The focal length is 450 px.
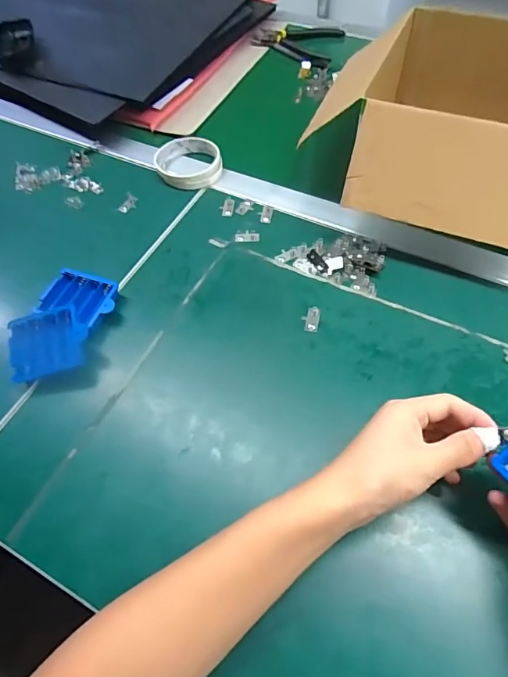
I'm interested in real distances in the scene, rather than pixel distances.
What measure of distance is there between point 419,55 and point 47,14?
2.012 feet

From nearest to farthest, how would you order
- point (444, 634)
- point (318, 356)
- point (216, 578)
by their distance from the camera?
point (216, 578), point (444, 634), point (318, 356)

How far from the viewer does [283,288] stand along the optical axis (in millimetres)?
496

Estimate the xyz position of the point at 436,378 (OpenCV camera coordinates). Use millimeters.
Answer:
(173, 38, 423)

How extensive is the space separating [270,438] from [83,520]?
0.559ft

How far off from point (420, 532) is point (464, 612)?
58mm

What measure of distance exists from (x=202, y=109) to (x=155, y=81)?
85mm

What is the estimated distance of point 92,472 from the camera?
38.8 centimetres

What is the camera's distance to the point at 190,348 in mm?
457

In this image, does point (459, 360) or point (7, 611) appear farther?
point (7, 611)

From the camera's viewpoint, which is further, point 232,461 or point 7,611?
point 7,611

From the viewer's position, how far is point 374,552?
0.344 meters

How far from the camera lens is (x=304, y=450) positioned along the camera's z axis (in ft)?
1.308

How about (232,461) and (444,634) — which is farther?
(232,461)

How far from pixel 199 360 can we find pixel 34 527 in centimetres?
20.0

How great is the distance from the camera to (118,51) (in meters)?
0.716

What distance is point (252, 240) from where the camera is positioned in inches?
20.97

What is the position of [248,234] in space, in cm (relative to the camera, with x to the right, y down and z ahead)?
(-0.6, -12.6, 53.7)

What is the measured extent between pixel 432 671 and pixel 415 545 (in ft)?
0.259

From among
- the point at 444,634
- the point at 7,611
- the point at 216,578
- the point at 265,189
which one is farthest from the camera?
the point at 7,611

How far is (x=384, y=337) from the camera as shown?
446 mm

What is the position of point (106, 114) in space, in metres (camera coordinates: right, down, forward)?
(-0.207, -0.315, 0.627)

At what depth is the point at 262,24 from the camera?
798 millimetres
